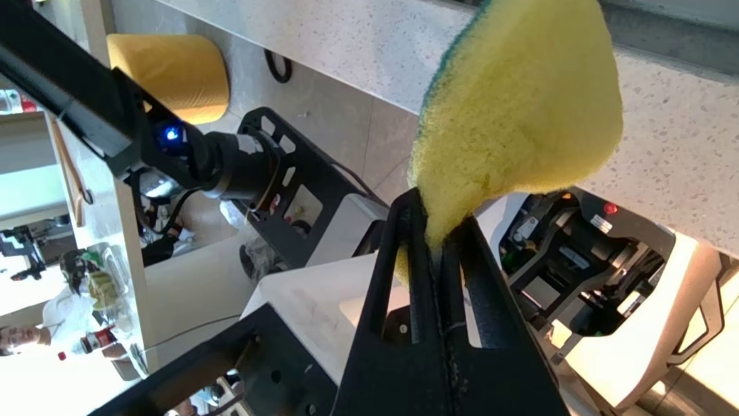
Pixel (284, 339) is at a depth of one foot.
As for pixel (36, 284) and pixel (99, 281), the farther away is pixel (36, 284).
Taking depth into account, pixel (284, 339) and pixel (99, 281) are five feet apart.
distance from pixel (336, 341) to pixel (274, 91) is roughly six feet
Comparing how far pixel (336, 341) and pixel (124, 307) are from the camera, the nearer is pixel (336, 341).
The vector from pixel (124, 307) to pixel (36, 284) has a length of twelve feet.
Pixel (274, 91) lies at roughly seven feet from the camera.
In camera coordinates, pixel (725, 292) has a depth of three feet.
